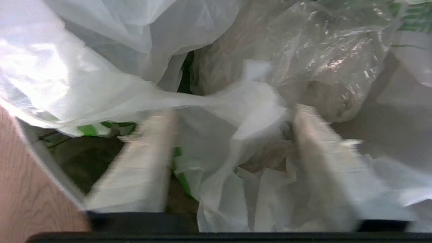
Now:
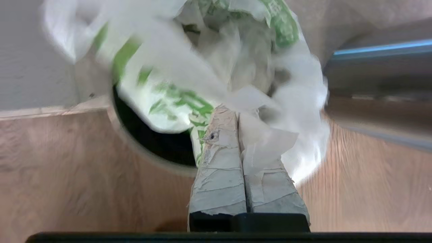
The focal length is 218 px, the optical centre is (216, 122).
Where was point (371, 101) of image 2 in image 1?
out of view
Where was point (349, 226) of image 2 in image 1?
out of view
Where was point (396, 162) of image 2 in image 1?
out of view
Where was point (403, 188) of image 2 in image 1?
out of view
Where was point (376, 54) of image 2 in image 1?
out of view
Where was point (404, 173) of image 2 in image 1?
out of view
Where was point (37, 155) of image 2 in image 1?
out of view
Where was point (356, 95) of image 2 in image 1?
out of view
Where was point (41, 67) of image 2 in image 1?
out of view
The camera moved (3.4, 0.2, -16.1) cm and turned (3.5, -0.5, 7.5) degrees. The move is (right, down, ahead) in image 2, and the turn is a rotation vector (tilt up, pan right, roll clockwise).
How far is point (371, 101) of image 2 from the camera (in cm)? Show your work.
Same point in image 1: out of view, so can't triangulate
Depth by eye ~ 38.4 cm
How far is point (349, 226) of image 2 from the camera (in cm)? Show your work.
Same point in image 1: out of view, so can't triangulate
Depth by eye ~ 59.9 cm
